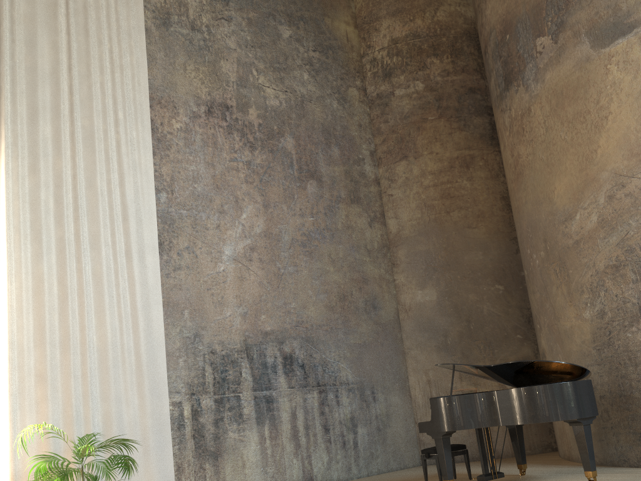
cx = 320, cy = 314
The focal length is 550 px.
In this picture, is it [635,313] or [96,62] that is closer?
[635,313]

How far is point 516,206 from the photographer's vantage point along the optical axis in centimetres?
770

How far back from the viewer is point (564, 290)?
6.59 meters

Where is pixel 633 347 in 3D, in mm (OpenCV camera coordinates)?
(3254, 343, 5725)

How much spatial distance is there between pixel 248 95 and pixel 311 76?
140 centimetres

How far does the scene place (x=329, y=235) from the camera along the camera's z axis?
838cm

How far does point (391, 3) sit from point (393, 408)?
7.00m

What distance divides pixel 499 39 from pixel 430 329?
4.22m

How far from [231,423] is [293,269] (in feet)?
7.74

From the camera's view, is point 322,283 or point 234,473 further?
point 322,283

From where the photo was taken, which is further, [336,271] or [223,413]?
[336,271]

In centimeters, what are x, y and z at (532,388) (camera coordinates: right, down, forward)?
(196, 68, 508)

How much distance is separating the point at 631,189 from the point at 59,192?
6118 millimetres

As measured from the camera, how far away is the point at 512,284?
8.64 meters

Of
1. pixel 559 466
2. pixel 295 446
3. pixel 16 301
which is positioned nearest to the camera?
pixel 16 301

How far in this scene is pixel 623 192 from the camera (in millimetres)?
5799

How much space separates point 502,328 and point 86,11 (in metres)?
7.09

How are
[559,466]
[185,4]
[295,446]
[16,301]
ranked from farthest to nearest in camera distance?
1. [185,4]
2. [295,446]
3. [559,466]
4. [16,301]

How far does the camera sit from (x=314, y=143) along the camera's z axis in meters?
8.62

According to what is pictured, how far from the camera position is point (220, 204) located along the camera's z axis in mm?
7383

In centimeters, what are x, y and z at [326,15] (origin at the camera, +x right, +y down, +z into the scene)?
(10, -512, 943)

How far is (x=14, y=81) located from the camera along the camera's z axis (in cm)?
602

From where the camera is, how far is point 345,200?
8.73 metres
